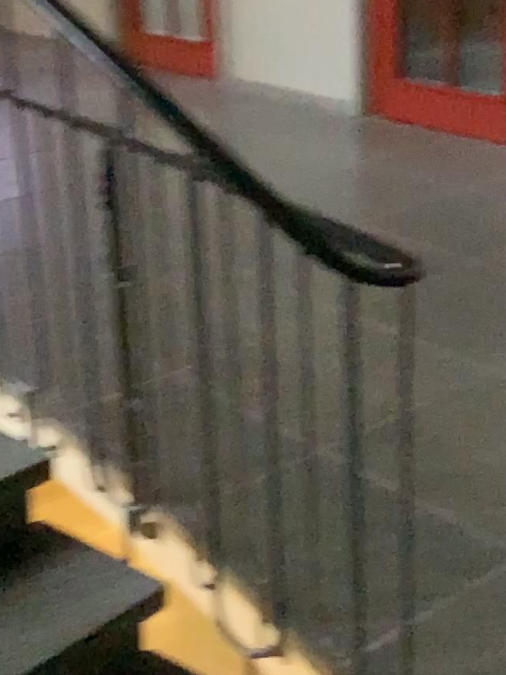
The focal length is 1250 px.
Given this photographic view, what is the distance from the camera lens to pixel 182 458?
315 cm

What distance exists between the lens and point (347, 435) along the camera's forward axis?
2.60m

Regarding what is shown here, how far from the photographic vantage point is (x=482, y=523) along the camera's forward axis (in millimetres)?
2868

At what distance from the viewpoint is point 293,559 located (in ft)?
8.99

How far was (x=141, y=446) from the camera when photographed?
3.14 meters

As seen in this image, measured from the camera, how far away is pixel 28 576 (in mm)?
2287
